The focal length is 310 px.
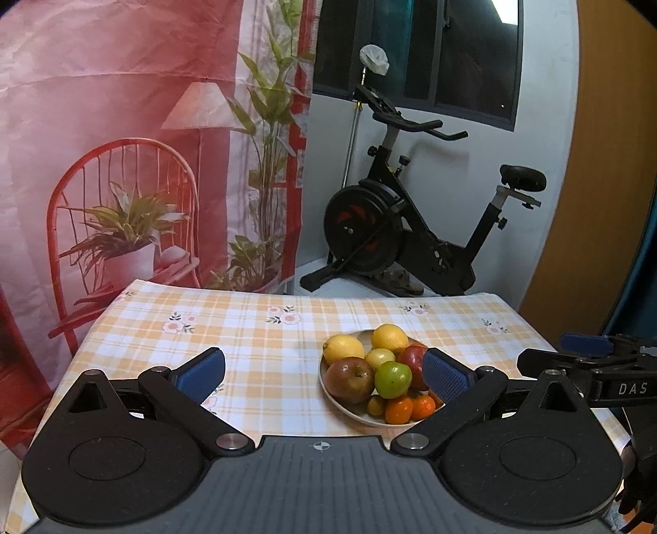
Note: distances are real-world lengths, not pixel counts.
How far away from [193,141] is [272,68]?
0.36 meters

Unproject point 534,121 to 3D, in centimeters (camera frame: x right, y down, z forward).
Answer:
(98.3, -72.4, 102.7)

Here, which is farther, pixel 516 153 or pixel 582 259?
pixel 516 153

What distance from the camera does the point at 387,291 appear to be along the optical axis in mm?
1624

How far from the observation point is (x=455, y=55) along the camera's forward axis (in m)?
1.23

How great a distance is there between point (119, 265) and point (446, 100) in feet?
5.53

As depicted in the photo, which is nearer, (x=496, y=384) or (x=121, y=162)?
(x=496, y=384)

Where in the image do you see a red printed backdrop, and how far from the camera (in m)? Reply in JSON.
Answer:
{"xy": [122, 164], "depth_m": 0.499}

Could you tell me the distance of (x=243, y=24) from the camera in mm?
586

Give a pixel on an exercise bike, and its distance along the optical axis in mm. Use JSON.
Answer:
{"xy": [410, 230], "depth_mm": 1382}

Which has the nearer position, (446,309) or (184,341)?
(184,341)

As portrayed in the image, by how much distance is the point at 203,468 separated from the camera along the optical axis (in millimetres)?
51

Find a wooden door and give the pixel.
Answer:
[607,204]

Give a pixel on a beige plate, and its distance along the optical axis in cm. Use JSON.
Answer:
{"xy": [349, 407], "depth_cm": 37.4}

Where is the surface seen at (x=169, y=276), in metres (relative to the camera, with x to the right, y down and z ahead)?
(-0.388, -0.005, 0.719)

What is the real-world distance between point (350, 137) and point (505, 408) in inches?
71.39

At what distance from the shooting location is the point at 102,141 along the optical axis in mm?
435

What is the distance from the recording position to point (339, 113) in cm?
153.4

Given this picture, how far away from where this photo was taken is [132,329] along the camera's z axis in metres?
0.46

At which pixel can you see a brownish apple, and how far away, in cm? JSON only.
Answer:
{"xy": [349, 380], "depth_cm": 35.6}

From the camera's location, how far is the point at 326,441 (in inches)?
2.40

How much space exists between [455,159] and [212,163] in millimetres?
1187
